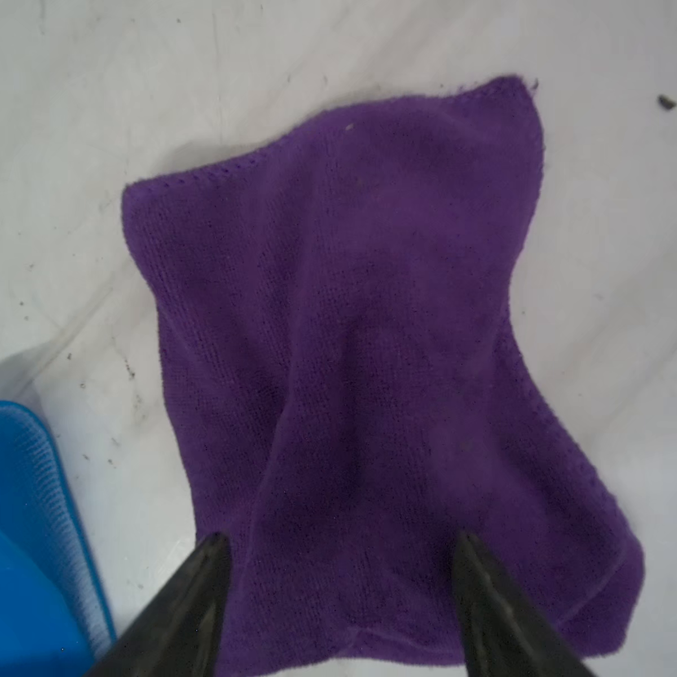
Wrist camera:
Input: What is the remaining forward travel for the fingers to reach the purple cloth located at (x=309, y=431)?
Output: 1.6 cm.
